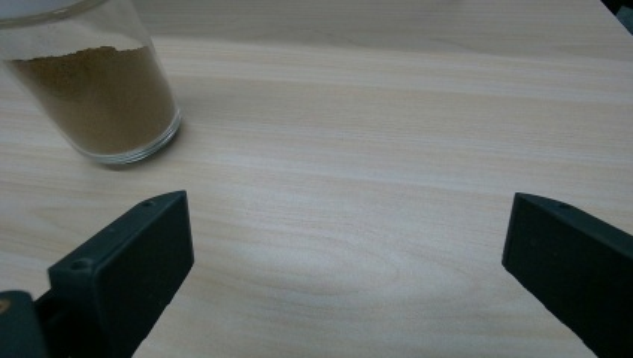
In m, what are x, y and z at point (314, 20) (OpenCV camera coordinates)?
(-0.001, -0.110, 0.224)

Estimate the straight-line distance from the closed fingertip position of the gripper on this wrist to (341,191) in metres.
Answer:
0.013

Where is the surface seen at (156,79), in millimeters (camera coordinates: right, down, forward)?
(-64, -39, 129)

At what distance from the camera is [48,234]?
0.387 ft

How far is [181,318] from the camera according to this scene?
0.317ft

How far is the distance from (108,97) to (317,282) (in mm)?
97

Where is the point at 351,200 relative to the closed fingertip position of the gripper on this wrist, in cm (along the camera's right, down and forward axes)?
(0.5, 0.2, 1.0)

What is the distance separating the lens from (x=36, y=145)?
0.492 feet

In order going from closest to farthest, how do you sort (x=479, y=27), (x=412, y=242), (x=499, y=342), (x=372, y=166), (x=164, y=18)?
(x=499, y=342)
(x=412, y=242)
(x=372, y=166)
(x=479, y=27)
(x=164, y=18)

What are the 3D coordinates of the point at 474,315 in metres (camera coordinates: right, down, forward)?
(0.046, 0.040, 0.094)

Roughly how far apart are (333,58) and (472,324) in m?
0.151

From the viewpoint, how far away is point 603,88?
0.526 ft

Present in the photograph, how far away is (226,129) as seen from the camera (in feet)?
0.498

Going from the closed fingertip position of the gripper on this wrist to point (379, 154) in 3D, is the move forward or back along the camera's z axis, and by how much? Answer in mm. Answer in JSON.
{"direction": "forward", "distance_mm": 25}

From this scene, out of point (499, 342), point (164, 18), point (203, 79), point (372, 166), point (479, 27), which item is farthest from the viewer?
point (164, 18)

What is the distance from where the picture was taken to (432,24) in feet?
0.697

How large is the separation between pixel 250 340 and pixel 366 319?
34 mm

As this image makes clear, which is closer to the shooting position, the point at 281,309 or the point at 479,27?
the point at 281,309

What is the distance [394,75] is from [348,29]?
2.39 inches

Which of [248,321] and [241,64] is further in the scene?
[241,64]

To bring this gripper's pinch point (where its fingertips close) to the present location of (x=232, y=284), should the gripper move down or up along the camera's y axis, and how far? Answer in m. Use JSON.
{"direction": "down", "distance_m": 0.027}

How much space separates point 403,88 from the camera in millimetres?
167

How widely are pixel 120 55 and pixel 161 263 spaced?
8.0 cm

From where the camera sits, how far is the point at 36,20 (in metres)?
0.092

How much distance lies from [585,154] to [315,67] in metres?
0.133

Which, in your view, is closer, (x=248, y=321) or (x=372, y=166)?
(x=248, y=321)

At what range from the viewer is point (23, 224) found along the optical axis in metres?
0.121
